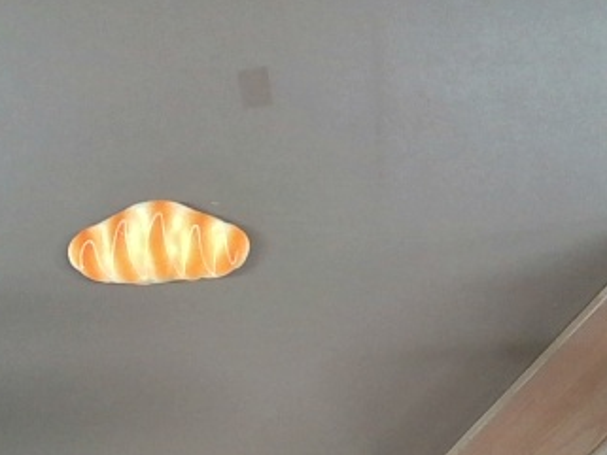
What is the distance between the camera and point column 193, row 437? roughly 56.6 cm
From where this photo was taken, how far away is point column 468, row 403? roughly 57.5 cm
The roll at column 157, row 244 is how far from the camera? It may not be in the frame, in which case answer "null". roughly 52.2 cm
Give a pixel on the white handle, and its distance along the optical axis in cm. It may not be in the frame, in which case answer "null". null
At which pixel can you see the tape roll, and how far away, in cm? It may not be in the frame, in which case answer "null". null
